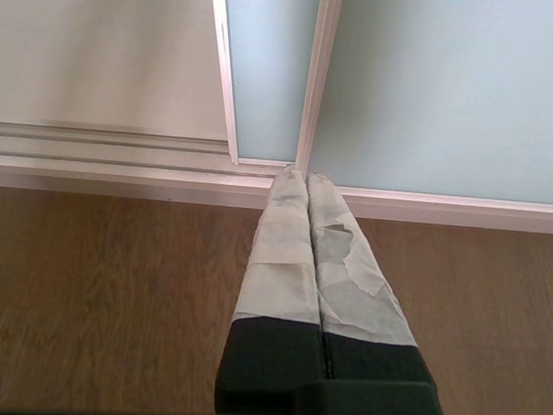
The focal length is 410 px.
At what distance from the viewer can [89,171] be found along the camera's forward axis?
0.69 m

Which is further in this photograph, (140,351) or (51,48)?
(51,48)

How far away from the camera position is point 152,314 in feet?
2.19

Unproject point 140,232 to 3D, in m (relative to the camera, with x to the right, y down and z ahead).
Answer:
(-0.243, 0.045, 0.722)

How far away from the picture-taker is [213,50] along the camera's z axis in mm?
794

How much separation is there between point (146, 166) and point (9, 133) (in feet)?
0.85

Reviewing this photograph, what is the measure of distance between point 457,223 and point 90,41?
2.583 feet

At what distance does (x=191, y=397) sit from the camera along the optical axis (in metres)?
0.62

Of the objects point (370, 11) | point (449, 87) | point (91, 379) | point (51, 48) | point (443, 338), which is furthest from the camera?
point (51, 48)

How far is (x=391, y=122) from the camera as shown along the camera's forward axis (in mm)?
519

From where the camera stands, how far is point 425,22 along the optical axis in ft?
1.26

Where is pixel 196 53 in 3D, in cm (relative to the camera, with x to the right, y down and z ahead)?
(-15.9, -30.4, 80.1)

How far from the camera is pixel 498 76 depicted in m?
0.44

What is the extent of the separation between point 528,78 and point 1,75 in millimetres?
864

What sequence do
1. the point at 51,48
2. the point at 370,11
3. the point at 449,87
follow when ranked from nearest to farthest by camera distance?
the point at 370,11 → the point at 449,87 → the point at 51,48

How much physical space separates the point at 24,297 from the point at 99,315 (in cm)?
13.2

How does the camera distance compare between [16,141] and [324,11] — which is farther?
[16,141]

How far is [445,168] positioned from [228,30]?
36.4 centimetres

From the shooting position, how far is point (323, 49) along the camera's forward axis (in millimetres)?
419

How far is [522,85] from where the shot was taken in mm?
447

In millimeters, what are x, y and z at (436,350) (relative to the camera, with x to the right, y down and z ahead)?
(261, 234, 673)

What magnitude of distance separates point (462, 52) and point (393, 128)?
0.442ft

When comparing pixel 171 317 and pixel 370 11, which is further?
pixel 171 317
